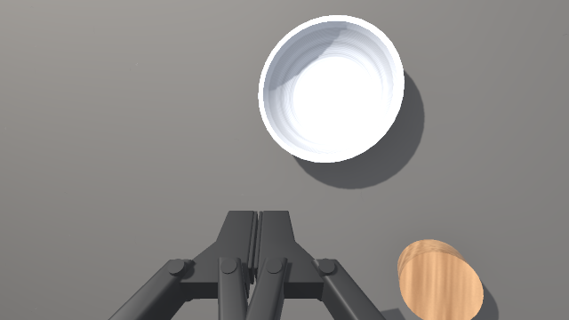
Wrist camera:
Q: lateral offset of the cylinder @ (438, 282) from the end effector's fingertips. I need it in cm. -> Something like 8.4 cm to the right.
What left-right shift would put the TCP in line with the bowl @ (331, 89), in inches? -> My estimate is 1.5 in to the right.
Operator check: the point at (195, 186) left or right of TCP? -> Left!
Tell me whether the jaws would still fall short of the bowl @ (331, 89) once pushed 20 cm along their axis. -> no
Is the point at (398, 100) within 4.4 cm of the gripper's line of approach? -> no
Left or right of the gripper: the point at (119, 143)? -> The point at (119, 143)? left.
